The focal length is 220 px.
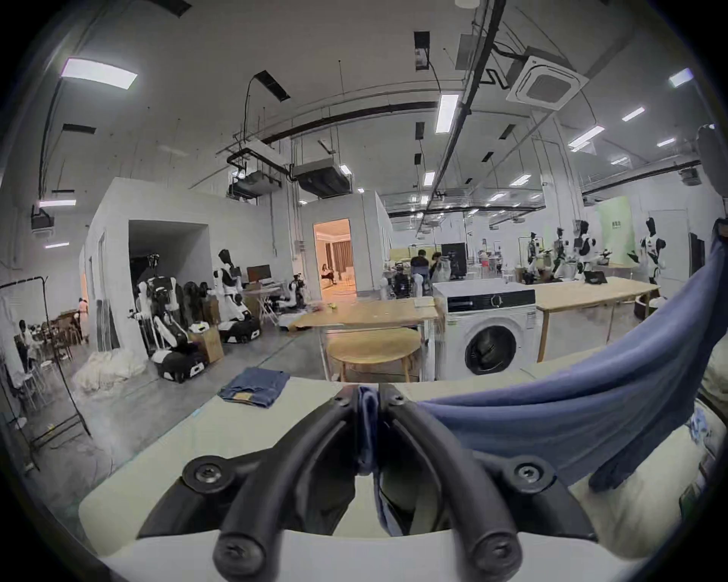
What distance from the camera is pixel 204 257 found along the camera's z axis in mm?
3858

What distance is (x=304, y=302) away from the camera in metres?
3.747

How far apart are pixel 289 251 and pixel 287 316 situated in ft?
8.733

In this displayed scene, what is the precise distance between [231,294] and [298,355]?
5.366 ft

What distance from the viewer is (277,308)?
3.735 metres

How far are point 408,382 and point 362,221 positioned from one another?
5.278 meters

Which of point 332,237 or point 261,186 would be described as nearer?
point 261,186

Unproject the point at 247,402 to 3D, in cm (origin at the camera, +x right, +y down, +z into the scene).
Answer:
(-45.5, 43.4, 69.3)

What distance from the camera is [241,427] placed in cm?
55.8

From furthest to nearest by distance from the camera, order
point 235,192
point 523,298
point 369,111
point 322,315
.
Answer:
point 235,192 → point 369,111 → point 322,315 → point 523,298

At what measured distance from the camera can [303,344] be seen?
294.2 cm

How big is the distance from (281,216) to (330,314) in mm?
5105

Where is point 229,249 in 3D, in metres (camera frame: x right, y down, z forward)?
(-3.134, -0.970, 4.345)

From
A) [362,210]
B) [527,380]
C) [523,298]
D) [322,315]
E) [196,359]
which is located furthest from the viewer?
[362,210]

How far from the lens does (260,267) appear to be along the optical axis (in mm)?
4950

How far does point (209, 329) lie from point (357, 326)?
2326 millimetres

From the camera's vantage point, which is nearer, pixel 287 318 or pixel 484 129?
pixel 287 318

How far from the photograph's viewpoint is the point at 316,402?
73.6 centimetres

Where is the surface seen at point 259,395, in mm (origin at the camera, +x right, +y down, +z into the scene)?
(-410, 409, 722)

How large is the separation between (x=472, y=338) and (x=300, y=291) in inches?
120.38

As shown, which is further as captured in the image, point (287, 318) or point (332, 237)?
point (332, 237)

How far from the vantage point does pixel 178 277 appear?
158.73 inches

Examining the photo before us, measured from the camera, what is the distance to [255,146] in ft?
9.708
